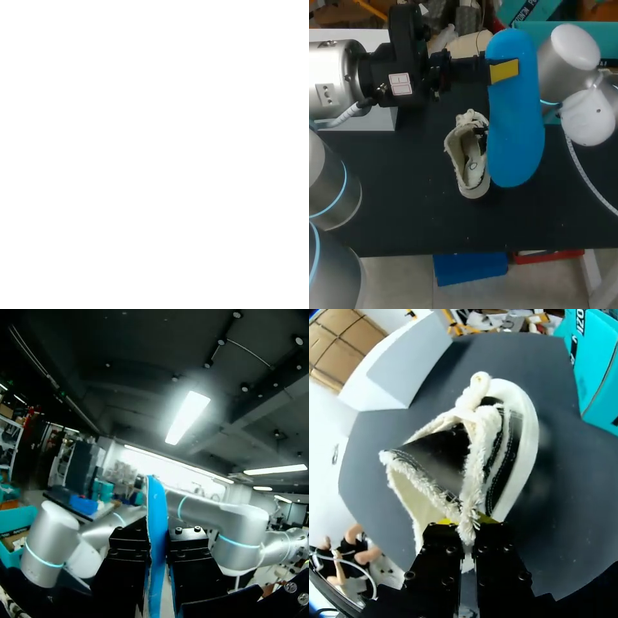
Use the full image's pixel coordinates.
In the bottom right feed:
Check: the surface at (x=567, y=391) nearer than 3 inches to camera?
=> nope
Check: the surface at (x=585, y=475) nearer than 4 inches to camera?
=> nope
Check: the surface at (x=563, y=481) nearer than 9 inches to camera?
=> yep
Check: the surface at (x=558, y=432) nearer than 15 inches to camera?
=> yep
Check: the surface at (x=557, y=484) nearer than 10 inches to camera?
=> yep
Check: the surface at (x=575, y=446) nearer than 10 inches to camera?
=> yep
